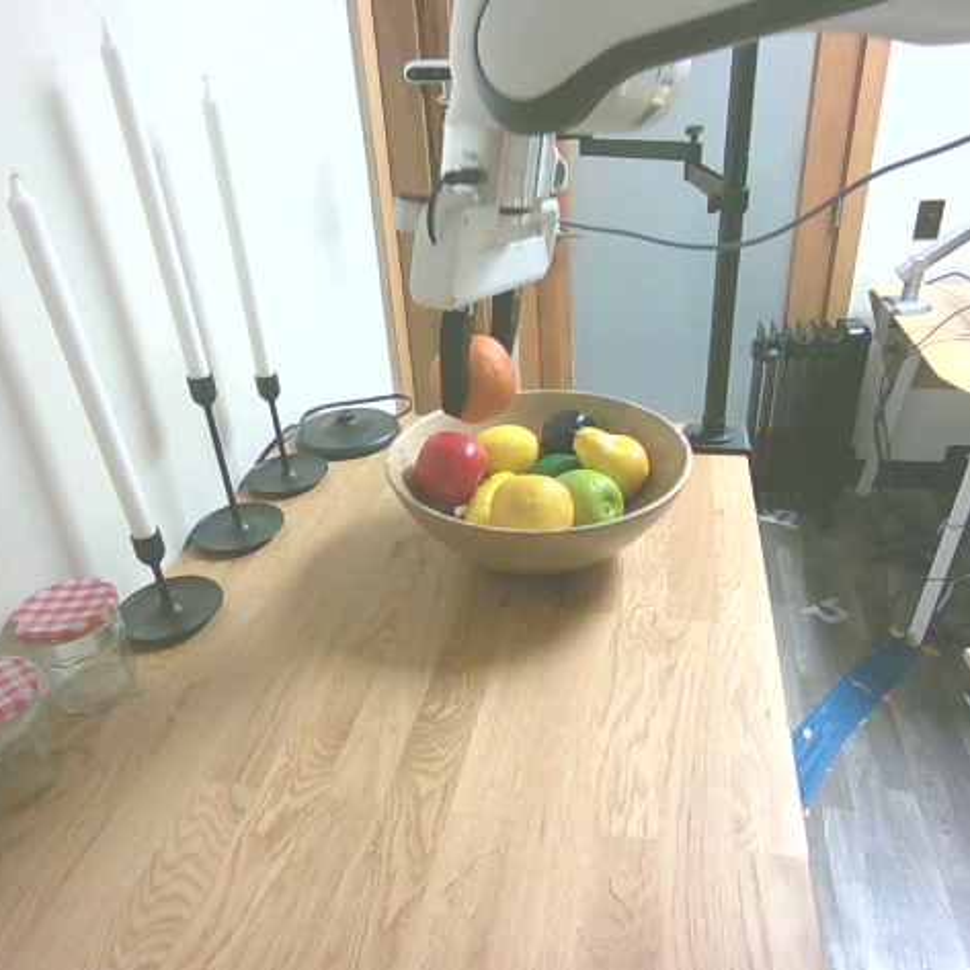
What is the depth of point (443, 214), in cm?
55.5
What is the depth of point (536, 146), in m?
0.582
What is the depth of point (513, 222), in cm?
64.1
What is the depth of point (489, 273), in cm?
61.8
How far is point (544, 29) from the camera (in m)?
0.440
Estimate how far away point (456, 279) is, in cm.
57.1
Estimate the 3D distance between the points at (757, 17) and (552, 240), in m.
0.316
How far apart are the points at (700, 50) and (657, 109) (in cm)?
10.6
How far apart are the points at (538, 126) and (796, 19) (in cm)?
14.7
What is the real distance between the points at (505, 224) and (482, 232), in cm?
4.0
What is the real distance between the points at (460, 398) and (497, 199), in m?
0.157
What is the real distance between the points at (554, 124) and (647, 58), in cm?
6.4
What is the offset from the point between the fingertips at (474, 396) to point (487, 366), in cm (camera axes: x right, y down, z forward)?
1.1, -3.0, 2.0
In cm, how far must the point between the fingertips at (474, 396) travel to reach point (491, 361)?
4.0
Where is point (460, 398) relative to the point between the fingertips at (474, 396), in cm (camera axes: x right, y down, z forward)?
-1.2, 0.7, -4.1
